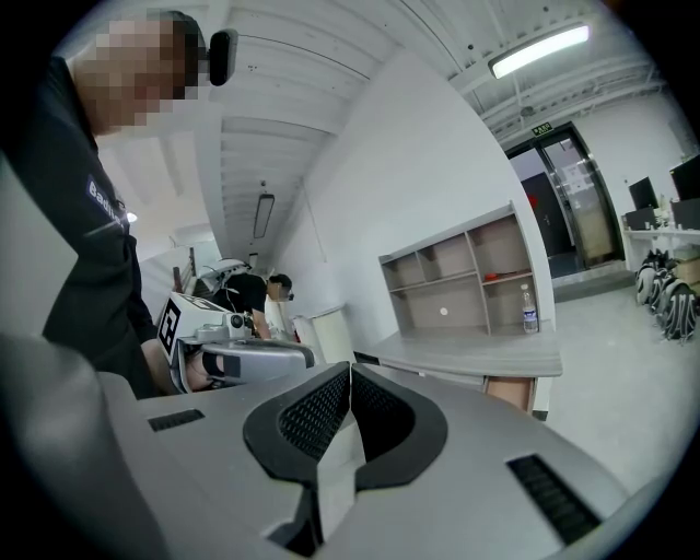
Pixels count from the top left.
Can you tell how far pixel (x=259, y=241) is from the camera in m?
~3.2 metres.
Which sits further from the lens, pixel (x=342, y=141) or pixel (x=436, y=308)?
Pixel (x=342, y=141).
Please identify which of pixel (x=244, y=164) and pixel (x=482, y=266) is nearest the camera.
Pixel (x=482, y=266).
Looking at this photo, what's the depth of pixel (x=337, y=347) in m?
~1.4 metres.
